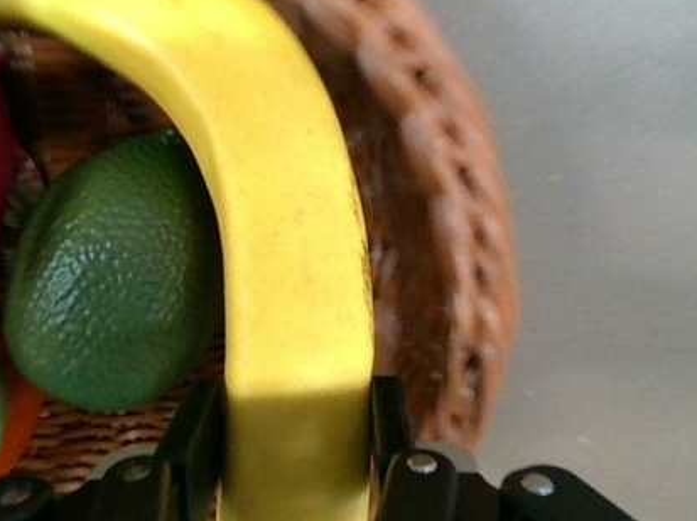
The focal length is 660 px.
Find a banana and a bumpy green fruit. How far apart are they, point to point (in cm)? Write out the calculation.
Banana: at (275, 257), depth ≈ 14.6 cm
Bumpy green fruit: at (107, 273), depth ≈ 17.9 cm
Gap across the image ≈ 5.0 cm
Depth gap = 17.9 - 14.6 = 3.3 cm
Total distance = √(gap across the image² + depth gap²) = √(5.0² + 3.3²) = 6.0 cm
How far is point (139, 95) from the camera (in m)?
0.23
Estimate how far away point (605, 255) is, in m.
0.24
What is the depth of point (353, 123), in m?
0.22
